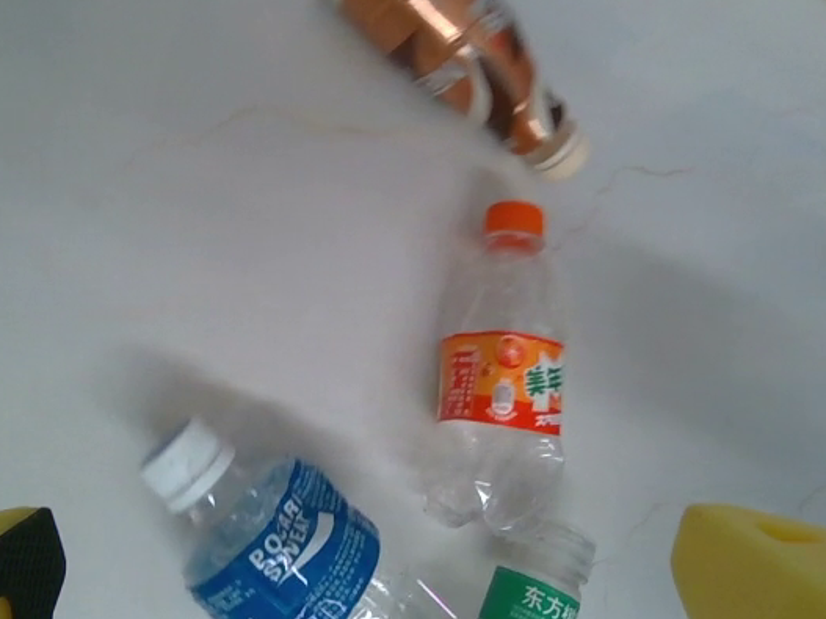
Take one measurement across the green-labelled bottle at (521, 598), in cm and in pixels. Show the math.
Real size ≈ 4.0 cm
Opposite edges: (489, 590), (578, 613)
Size in pixels = √((578 - 489)² + (613 - 590)²) = 92 px
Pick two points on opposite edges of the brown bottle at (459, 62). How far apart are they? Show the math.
Real size ≈ 5.1 cm
Opposite edges: (431, 93), (508, 11)
Size in pixels = √((508 - 431)² + (93 - 11)²) = 112 px
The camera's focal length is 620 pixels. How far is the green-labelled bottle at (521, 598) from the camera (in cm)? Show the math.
Distance from the camera = focal length · real size / size in pixels = 620 · 4.0 / 92 = 27.0 cm
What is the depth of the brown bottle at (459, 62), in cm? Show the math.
Distance from the camera = focal length · real size / size in pixels = 620 · 5.1 / 112 = 28.2 cm
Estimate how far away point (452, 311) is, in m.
0.30
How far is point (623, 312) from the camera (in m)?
0.38
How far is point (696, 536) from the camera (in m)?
0.09
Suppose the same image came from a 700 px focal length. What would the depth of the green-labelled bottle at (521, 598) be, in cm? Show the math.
Distance from the camera = focal length · real size / size in pixels = 700 · 4.0 / 92 = 30.4 cm
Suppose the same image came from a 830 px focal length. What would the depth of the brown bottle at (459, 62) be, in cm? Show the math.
Distance from the camera = focal length · real size / size in pixels = 830 · 5.1 / 112 = 37.8 cm
